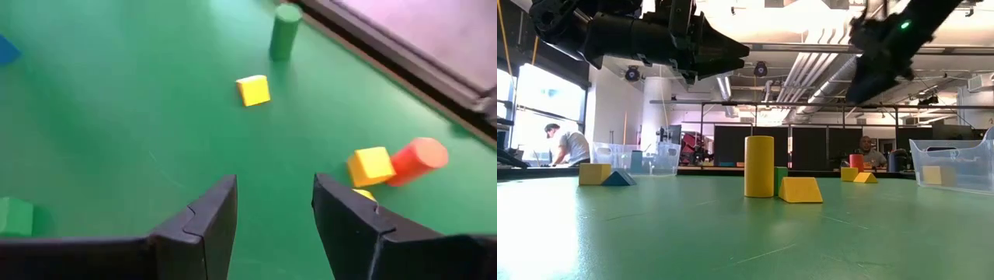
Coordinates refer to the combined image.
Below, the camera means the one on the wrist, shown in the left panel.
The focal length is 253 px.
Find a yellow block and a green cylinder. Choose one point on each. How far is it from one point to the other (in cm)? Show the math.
Yellow block: at (253, 89), depth ≈ 28.9 cm
Green cylinder: at (285, 31), depth ≈ 29.3 cm
Offset in the image plane ≈ 7.8 cm
Depth offset = 29.3 - 28.9 = 0.4 cm
Distance = √(offset in the image plane² + depth offset²) = √(7.8² + 0.4²) = 7.8 cm
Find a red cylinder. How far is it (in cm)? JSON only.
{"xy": [418, 158], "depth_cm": 21.4}
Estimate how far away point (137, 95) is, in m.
0.292
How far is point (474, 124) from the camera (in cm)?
30.5
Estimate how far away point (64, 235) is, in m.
0.221
